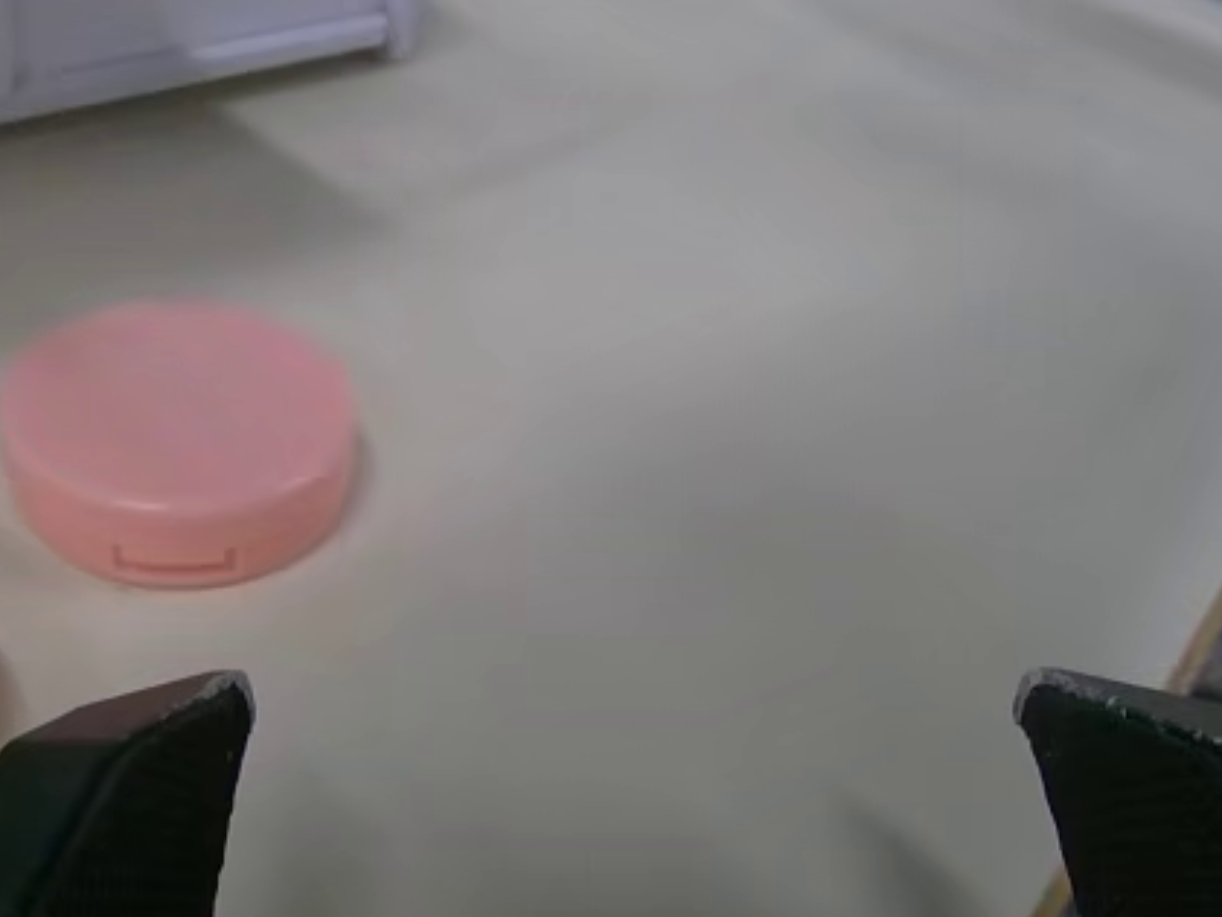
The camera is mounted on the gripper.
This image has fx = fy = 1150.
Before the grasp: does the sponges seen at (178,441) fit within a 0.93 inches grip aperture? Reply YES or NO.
NO
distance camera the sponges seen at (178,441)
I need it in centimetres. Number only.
17.6
